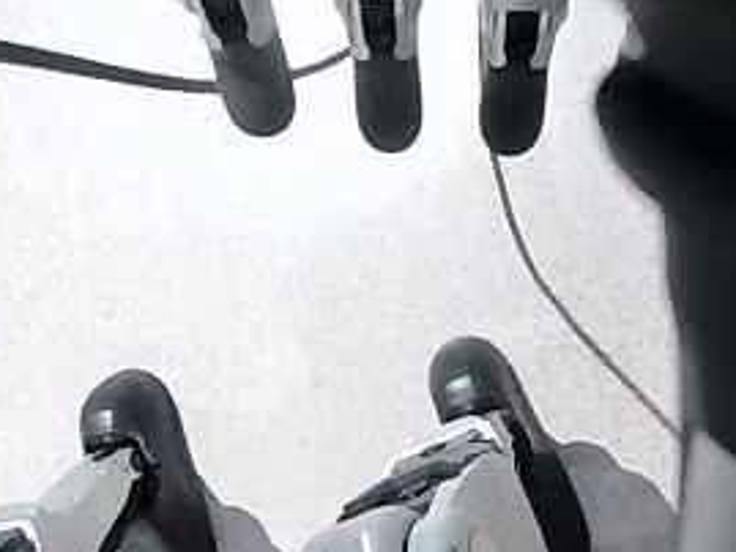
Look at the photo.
What depth does the camera see point x=581, y=342 at, in cm? Roughly is fine. ~58 centimeters
Point x=250, y=280 is how far from the camera, in cm? Roughly is fine. ~65 centimeters
What's the range from the camera to point x=97, y=280, in cm? Roughly is fine. ~68 centimeters
Judge whether point x=291, y=386 lies more than 100 centimeters away from the camera. Nope
What's the camera depth reading for point x=638, y=326, in cm? Roughly is fine. ~57 centimeters
I want to know how far point x=228, y=332 is from the camera. Answer in cm. Roughly is fine. ~66 centimeters
distance from camera to point x=627, y=269, in cm? Roughly is fine. ~58 centimeters
